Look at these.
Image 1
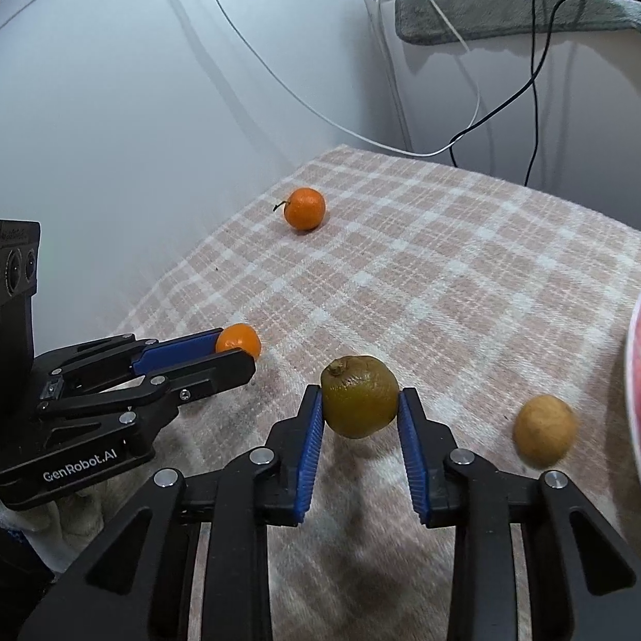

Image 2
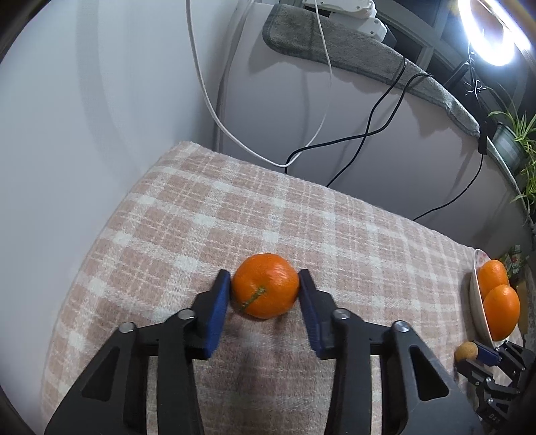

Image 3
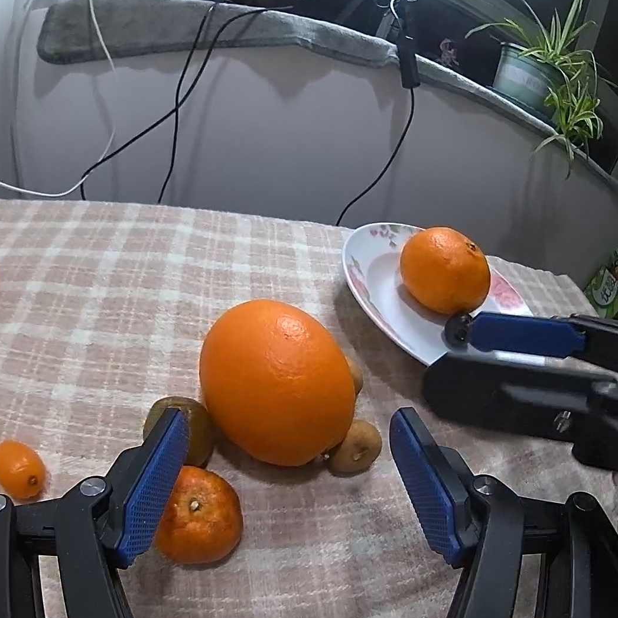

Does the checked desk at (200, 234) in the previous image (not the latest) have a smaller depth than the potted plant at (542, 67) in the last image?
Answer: Yes.
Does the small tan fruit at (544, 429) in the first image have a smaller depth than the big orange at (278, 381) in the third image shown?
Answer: Yes.
